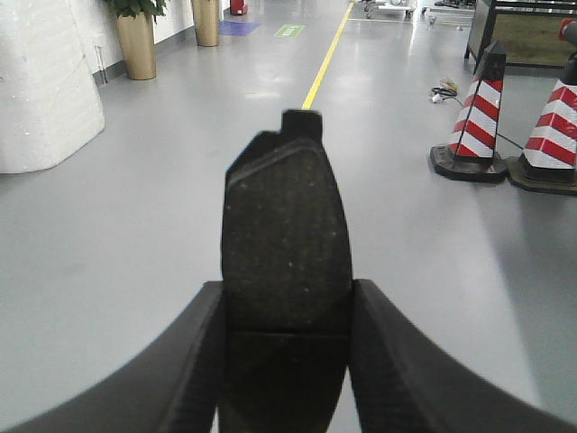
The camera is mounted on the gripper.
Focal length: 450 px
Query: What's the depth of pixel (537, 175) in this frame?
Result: 7.5 ft
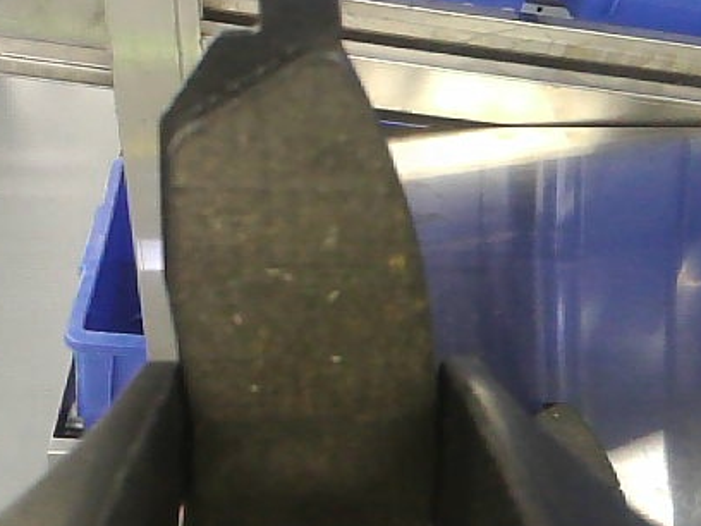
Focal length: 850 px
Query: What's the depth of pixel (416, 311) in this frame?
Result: 0.3 ft
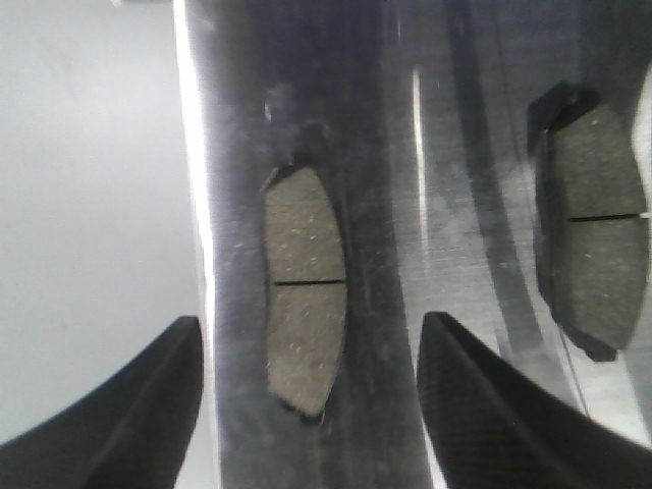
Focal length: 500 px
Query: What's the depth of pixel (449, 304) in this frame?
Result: 0.7 ft
